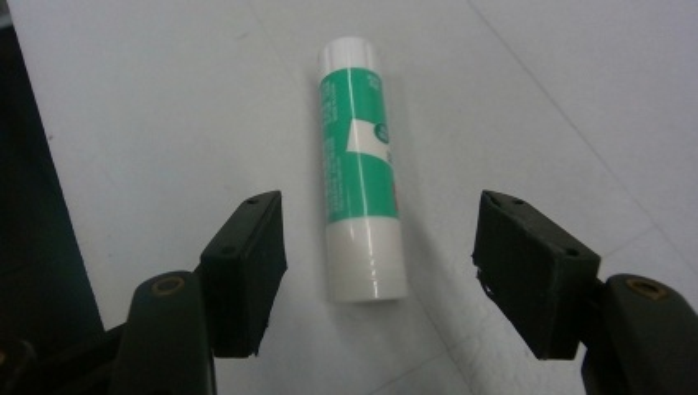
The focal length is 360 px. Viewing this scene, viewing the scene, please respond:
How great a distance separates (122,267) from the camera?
0.14 metres

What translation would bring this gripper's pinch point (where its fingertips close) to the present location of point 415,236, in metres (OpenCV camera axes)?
(0.017, 0.008, 0.025)

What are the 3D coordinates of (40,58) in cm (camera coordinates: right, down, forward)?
(-14.4, -6.5, 16.6)

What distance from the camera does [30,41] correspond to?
16.9 centimetres

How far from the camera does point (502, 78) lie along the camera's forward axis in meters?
0.15

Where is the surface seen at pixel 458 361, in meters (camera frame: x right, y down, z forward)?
(0.038, 0.057, 0.124)

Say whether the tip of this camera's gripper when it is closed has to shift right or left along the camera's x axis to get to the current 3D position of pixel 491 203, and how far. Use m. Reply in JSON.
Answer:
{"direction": "right", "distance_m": 0.027}

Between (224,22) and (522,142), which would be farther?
(224,22)

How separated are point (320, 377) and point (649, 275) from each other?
12.5cm

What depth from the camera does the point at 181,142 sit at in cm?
15.1

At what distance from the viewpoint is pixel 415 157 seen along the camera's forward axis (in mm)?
146

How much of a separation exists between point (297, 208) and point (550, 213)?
0.10 metres

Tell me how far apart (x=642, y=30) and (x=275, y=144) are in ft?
0.56

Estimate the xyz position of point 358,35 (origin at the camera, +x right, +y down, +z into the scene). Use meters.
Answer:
(0.004, -0.075, 0.165)

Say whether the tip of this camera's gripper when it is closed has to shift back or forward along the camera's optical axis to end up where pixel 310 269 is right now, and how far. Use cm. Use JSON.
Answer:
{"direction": "forward", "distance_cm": 2.2}

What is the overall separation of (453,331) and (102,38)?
0.662ft

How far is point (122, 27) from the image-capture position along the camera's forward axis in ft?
0.56

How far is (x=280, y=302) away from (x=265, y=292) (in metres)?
0.05

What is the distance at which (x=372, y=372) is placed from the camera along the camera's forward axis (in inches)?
4.88

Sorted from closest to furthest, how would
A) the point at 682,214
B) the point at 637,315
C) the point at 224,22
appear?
1. the point at 637,315
2. the point at 682,214
3. the point at 224,22

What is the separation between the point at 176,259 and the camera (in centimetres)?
13.7

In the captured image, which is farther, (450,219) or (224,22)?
(224,22)

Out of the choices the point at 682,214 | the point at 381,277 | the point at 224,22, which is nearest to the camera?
the point at 381,277

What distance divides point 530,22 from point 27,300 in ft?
0.77

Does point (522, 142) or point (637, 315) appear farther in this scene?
point (522, 142)

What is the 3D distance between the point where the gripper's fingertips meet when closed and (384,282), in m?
0.02

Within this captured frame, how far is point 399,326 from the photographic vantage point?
12.8 cm
